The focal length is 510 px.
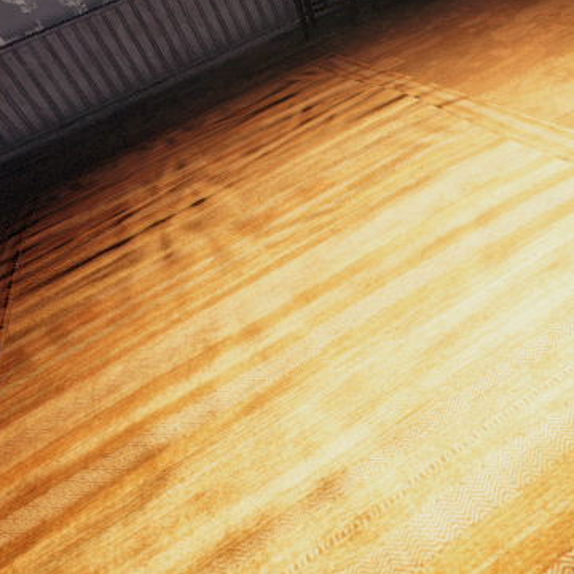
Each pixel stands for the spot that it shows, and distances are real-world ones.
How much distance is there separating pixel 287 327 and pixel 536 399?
0.79 metres

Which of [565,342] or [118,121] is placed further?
[118,121]

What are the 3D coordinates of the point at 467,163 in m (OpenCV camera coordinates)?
(0.73, -0.50, 1.93)

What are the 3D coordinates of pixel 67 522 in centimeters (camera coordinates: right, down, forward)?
(-54, 59, 147)

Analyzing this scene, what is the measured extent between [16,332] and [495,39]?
10.1 feet

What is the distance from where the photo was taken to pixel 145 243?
259cm

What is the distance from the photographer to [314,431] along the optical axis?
4.33 ft

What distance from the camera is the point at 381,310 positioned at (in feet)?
5.01

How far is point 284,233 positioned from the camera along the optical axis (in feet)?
6.93

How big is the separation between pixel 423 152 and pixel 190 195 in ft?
4.26

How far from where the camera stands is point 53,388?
1.97 metres

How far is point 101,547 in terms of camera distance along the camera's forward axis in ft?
4.46

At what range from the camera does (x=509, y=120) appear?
209cm

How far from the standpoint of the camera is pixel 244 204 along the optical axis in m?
2.47

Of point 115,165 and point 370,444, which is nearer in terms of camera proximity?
point 370,444

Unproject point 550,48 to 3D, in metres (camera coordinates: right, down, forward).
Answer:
(1.47, -1.34, 2.56)

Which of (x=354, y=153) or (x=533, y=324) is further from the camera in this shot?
(x=354, y=153)

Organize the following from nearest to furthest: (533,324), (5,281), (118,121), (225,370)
(533,324) < (225,370) < (5,281) < (118,121)

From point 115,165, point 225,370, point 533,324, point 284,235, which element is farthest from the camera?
point 115,165

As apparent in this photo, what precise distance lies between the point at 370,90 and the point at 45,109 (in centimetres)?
410

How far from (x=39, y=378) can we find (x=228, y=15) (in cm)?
496

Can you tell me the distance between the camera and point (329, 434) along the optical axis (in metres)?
1.29

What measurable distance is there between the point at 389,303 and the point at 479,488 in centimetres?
63
